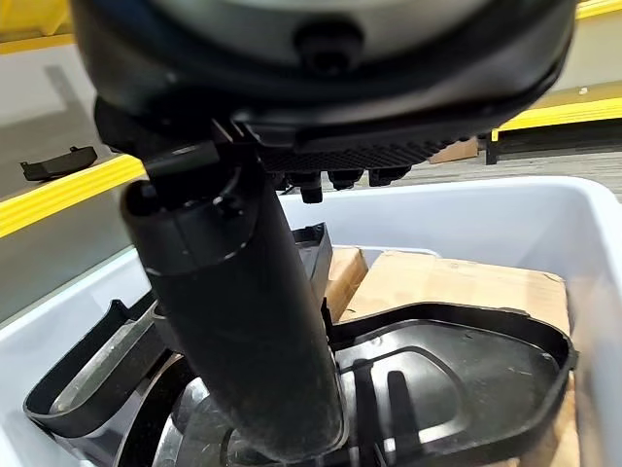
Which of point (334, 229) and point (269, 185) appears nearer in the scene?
point (269, 185)

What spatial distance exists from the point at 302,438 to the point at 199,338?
0.162 ft

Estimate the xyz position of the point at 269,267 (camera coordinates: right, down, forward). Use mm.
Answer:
(-9, 6, 68)

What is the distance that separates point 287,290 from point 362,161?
3.8 cm

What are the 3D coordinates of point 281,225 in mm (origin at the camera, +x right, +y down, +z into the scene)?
(-7, -4, 72)

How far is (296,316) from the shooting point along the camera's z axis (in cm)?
7.5

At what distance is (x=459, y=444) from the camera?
14.2 centimetres

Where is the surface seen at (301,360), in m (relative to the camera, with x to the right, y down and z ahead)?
(-0.002, 0.031, 0.078)

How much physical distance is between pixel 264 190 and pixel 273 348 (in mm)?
39

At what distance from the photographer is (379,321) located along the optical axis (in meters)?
0.22

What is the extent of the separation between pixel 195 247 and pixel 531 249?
0.982 feet

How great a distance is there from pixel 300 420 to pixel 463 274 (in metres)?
0.25

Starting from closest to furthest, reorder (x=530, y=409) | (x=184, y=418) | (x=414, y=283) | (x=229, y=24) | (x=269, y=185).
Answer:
(x=229, y=24)
(x=269, y=185)
(x=530, y=409)
(x=184, y=418)
(x=414, y=283)

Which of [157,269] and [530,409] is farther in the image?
[530,409]

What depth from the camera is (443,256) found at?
1.035 feet

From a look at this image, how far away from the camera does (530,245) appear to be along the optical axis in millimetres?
261

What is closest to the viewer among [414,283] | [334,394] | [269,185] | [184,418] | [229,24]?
[229,24]

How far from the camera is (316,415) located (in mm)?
89

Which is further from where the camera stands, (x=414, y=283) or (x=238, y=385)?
(x=414, y=283)

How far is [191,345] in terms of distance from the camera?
70mm

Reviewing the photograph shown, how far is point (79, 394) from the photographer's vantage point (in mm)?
296

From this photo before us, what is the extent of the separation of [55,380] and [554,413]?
425 millimetres

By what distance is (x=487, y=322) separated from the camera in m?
0.19
